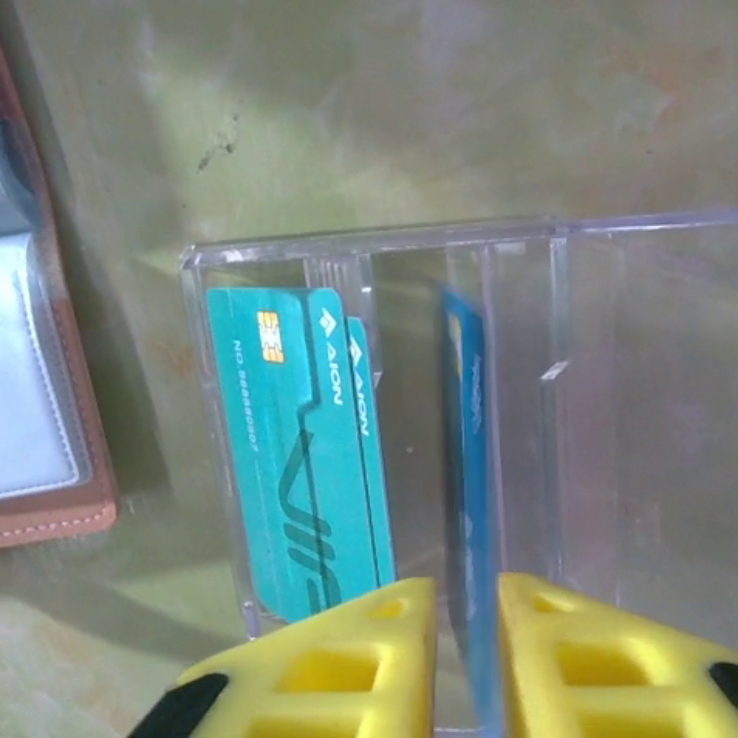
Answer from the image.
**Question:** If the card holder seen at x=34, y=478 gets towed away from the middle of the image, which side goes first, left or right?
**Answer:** left

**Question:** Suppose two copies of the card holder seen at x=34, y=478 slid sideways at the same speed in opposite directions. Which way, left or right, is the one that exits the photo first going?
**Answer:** left

